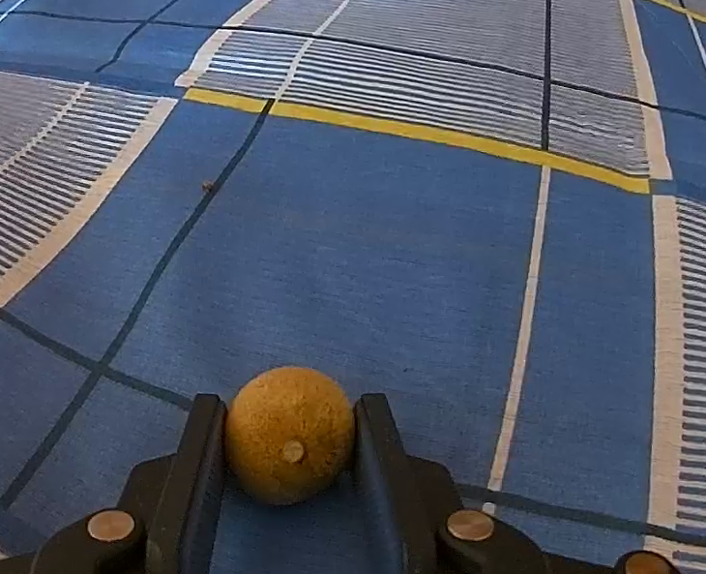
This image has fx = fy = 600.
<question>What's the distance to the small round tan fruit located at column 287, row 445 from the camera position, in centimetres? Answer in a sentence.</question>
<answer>That's 10.7 cm.</answer>
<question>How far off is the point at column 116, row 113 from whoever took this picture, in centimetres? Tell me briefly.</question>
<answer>Approximately 19.7 cm.</answer>
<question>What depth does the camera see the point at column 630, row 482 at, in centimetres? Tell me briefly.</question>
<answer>Estimated at 11.6 cm.</answer>
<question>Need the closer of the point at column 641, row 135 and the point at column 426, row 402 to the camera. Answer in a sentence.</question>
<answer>The point at column 426, row 402 is nearer the lens.</answer>
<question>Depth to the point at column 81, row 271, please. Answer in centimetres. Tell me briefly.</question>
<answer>Maybe 15.2 cm.</answer>
